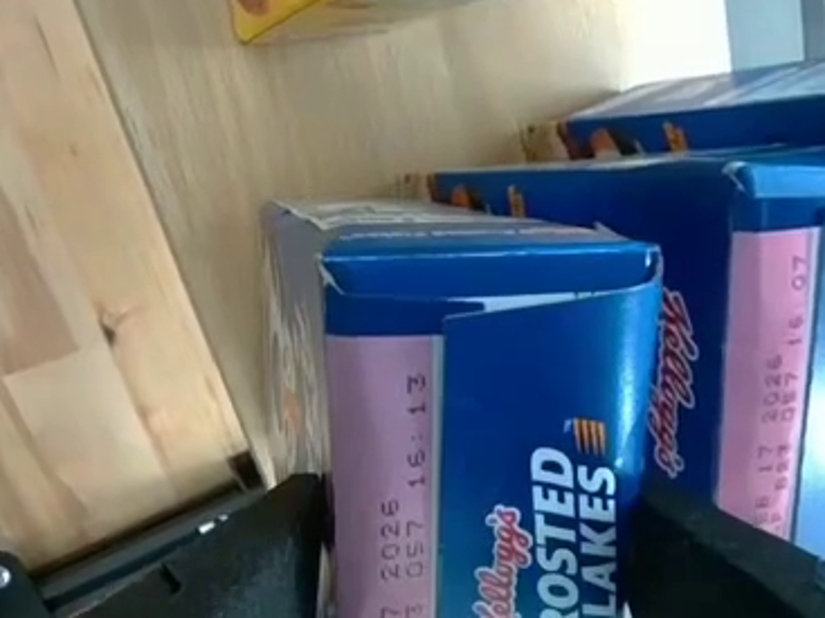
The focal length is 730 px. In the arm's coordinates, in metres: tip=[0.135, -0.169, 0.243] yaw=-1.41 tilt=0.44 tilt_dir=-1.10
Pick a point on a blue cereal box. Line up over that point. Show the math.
Blue cereal box: at (466, 320)
Spot straight below the gripper: (478, 500)
Gap right in the picture ~ -0.011 m
Gap up in the picture ~ 0.030 m
Picture right, in the arm's axes = (cos(yaw), sin(yaw)) = (cos(-1.41), sin(-1.41)) = (0.160, -0.987)
Picture up, in the arm's axes = (-sin(yaw), cos(yaw)) = (0.987, 0.160)
Move = gap right * picture right + gap up * picture up = -0.011 * (0.160, -0.987) + 0.030 * (0.987, 0.160) = (0.028, 0.016) m
New position = tip + move = (0.135, -0.169) + (0.028, 0.016) = (0.163, -0.153) m
Distance to move = sqrt(0.028**2 + 0.016**2) = 0.032 m
Already lined up (within 0.02 m)? 0.032 >= 0.02, so no
